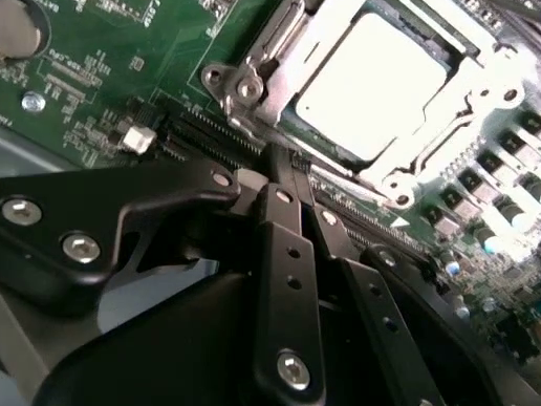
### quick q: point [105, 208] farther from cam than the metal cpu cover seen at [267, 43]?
No

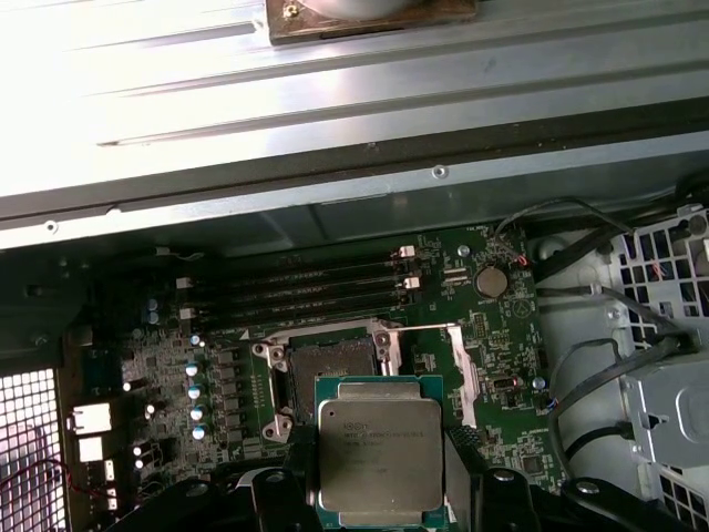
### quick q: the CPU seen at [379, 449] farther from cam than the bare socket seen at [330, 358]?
No

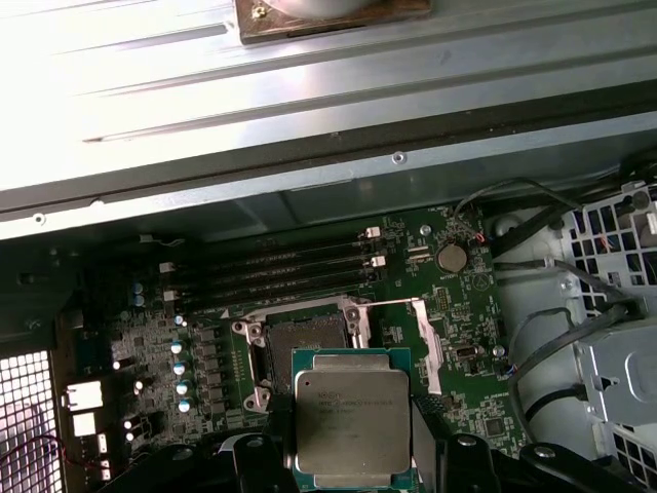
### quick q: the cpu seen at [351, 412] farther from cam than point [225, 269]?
No

